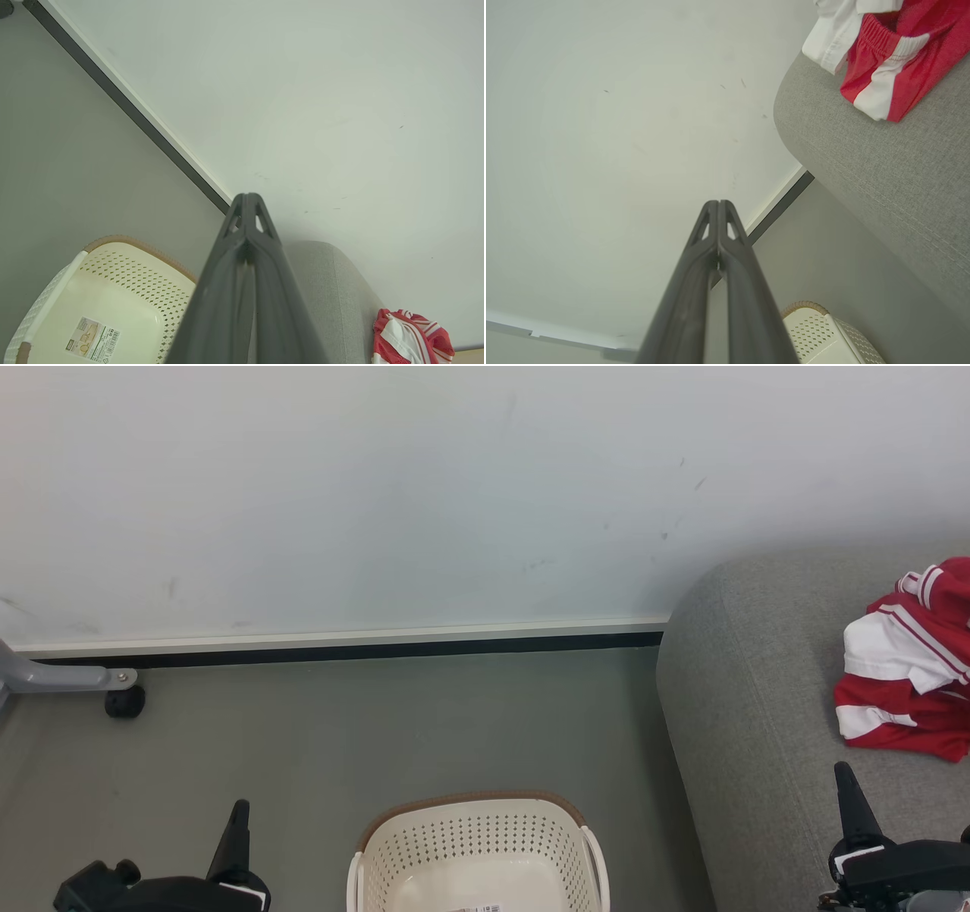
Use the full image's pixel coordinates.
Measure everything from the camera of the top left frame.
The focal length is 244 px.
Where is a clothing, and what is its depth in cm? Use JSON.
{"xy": [409, 337], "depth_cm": 51.7}
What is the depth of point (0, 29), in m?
0.468
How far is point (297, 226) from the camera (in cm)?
83.6
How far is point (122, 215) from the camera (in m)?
0.558
